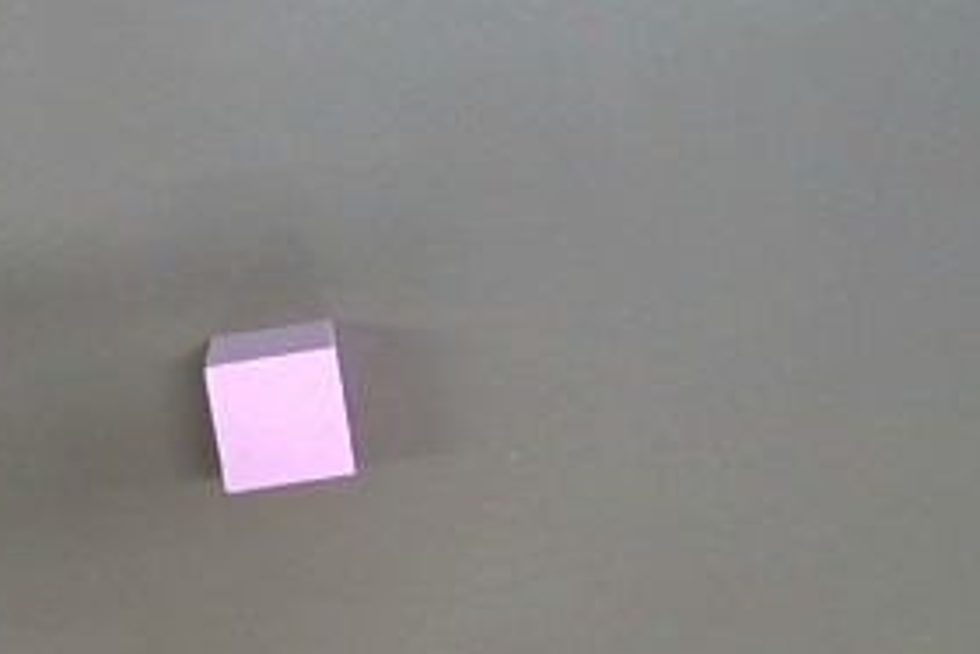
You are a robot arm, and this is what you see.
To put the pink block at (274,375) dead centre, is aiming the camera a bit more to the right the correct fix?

No.

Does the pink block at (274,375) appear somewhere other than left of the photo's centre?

No.

